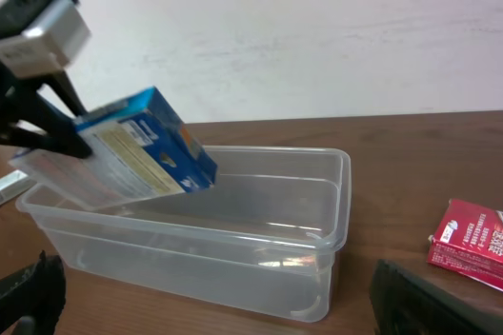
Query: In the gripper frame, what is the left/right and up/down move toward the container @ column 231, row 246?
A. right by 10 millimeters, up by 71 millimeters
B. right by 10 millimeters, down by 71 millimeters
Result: B
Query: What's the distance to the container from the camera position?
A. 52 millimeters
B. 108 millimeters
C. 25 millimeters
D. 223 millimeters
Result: D
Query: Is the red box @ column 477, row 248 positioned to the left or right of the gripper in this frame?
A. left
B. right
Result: B
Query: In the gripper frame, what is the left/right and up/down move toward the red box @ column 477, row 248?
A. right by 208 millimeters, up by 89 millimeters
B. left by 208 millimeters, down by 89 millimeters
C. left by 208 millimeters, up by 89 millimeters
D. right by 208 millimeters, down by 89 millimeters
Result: D
